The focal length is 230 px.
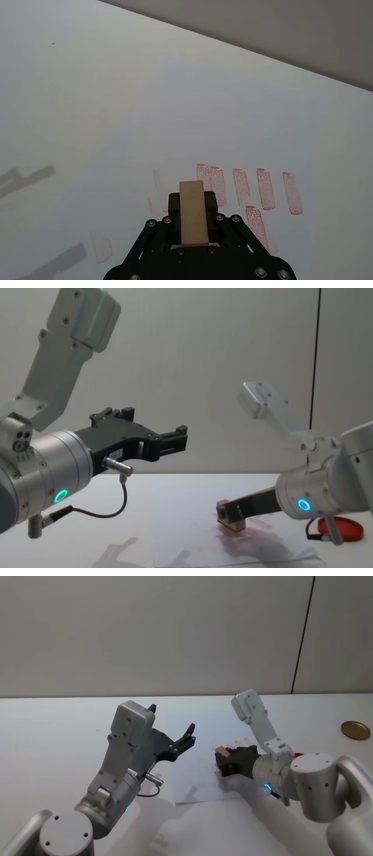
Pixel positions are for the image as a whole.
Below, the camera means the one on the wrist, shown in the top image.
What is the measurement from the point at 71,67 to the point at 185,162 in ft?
0.672

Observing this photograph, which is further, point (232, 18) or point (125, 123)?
point (232, 18)

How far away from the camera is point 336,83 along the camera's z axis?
0.297 m

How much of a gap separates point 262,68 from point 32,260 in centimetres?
32.2

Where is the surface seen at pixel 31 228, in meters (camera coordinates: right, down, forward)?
(-0.127, 0.073, 0.188)

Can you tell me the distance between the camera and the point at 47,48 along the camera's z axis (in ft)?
1.058

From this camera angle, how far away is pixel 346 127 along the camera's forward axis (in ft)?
0.848

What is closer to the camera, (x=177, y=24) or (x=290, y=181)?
(x=290, y=181)

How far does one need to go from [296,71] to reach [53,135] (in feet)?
1.019

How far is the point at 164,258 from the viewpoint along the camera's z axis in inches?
4.43

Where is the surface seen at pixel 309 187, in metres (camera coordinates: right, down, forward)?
(0.119, 0.045, 0.219)

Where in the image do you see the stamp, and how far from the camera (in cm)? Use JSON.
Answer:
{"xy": [192, 213], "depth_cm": 15.4}

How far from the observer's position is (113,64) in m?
0.307

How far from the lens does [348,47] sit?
0.276 meters

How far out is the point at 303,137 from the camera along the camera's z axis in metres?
0.250

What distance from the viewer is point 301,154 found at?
9.39 inches

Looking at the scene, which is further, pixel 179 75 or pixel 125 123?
pixel 179 75

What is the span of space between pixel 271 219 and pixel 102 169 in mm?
163
